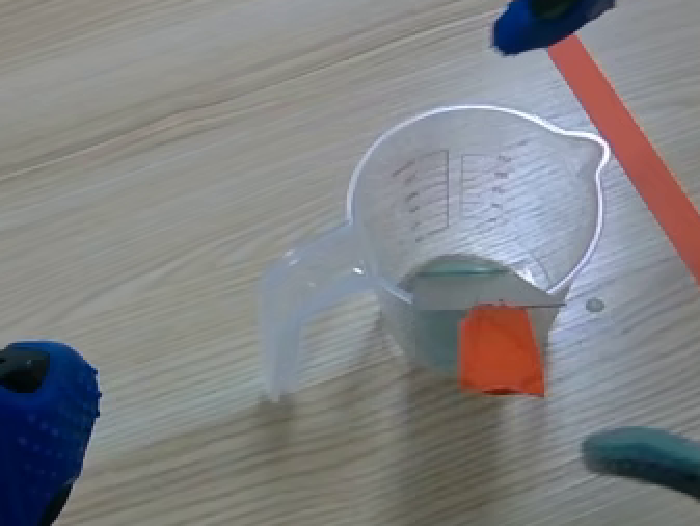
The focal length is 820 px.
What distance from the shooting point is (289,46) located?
47.3cm

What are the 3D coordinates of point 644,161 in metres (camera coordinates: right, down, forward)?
(0.146, -0.050, 0.410)

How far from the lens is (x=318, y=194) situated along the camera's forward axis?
1.369 ft

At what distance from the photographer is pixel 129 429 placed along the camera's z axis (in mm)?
359

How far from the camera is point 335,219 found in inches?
16.05

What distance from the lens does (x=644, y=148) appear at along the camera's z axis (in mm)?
414

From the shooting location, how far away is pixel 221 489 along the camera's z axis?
1.118ft

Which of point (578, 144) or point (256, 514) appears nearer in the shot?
point (578, 144)

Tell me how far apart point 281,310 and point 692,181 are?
0.711 feet

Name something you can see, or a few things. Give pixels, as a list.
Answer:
- clear measuring cup (516, 181)

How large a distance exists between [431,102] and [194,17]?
15.3cm

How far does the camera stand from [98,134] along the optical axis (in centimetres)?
45.1

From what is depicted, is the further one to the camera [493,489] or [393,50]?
[393,50]

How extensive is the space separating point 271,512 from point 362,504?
0.038m

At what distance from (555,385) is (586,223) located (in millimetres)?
81

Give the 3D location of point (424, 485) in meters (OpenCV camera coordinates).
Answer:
(0.031, 0.093, 0.334)

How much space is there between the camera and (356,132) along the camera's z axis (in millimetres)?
437

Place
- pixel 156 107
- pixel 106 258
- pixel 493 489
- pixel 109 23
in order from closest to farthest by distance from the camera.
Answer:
1. pixel 493 489
2. pixel 106 258
3. pixel 156 107
4. pixel 109 23
